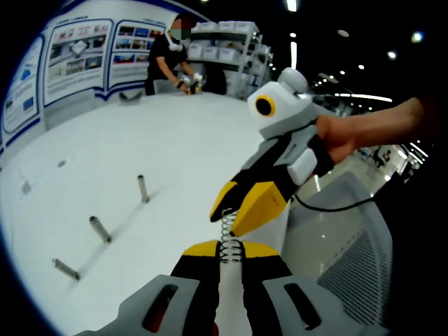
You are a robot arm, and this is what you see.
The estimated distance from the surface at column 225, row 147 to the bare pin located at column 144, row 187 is 31.5 cm.
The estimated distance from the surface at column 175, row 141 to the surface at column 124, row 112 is 47.6 cm.
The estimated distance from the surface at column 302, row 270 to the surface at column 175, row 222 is 23.3 cm.
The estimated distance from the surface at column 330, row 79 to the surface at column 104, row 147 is 672.0 cm.
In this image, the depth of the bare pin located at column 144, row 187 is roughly 22.8 cm.
